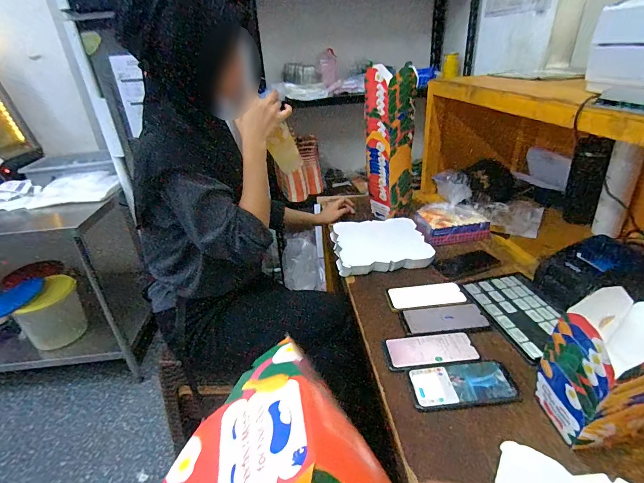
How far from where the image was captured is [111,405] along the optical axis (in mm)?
1488

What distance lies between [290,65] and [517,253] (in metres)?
1.375

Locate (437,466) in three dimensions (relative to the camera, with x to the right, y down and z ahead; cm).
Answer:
(15.8, 30.7, 48.5)

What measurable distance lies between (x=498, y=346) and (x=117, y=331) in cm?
152.6

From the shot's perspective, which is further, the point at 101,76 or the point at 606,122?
the point at 101,76

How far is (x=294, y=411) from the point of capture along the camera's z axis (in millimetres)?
223

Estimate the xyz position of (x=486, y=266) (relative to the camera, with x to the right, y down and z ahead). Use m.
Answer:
(0.410, 0.063, 0.888)

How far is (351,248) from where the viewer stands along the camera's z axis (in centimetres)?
94.6

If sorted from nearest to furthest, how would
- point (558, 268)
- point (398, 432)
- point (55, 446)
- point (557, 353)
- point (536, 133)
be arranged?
point (557, 353) → point (398, 432) → point (558, 268) → point (536, 133) → point (55, 446)

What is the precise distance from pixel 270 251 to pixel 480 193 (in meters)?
1.208

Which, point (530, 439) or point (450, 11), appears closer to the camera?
point (530, 439)

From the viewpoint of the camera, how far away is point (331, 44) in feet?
5.682

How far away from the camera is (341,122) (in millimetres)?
1876

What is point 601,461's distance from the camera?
1.557 ft

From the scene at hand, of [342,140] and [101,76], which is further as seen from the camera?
[342,140]

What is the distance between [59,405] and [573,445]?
1.816 m

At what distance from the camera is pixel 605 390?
414 mm

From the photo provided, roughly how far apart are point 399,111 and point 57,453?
1.715 metres

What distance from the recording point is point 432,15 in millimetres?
1741

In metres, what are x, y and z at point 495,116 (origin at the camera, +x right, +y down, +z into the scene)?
(0.589, -0.424, 1.206)

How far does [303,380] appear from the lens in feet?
0.847

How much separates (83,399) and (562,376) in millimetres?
1774

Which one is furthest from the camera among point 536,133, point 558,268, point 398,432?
point 536,133
